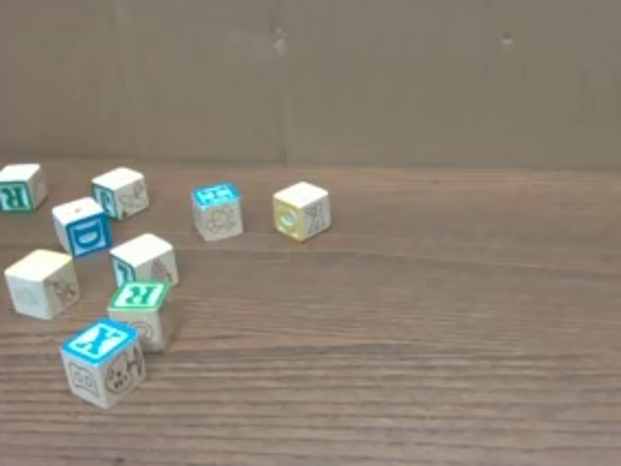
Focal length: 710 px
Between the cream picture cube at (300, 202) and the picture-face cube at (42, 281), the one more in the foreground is the picture-face cube.
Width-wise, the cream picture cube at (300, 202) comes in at 0.044 meters.
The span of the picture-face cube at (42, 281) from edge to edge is 0.039 meters.
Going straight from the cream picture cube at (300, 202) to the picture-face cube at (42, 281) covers 0.179 meters.
